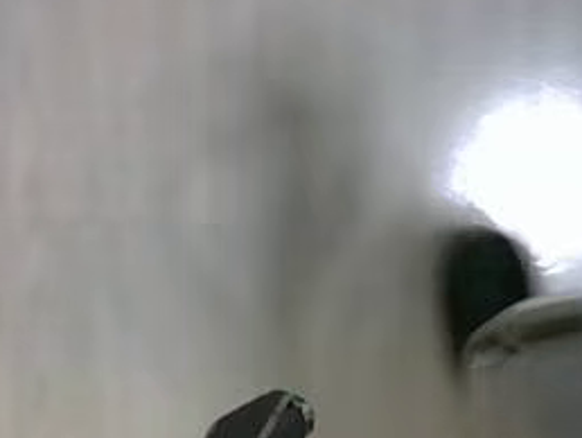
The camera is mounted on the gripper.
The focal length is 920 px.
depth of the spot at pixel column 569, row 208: 61.4 cm
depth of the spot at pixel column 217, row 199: 66.9 cm
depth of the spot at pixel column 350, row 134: 64.7 cm
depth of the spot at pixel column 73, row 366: 69.9 cm
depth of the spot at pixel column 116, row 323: 69.0 cm
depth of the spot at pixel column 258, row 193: 66.2 cm
